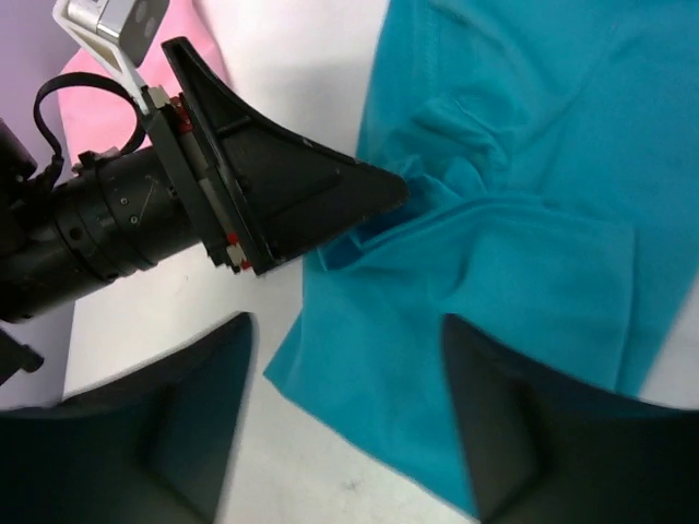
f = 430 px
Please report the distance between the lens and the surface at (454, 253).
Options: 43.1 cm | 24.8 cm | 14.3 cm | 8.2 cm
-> 24.8 cm
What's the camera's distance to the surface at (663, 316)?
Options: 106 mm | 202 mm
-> 202 mm
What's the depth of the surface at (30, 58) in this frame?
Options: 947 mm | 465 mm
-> 465 mm
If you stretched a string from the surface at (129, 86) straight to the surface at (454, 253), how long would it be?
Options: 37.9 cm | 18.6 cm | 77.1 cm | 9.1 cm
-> 18.6 cm
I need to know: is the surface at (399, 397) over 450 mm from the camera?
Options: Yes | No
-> No
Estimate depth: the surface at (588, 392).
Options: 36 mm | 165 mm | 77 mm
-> 77 mm
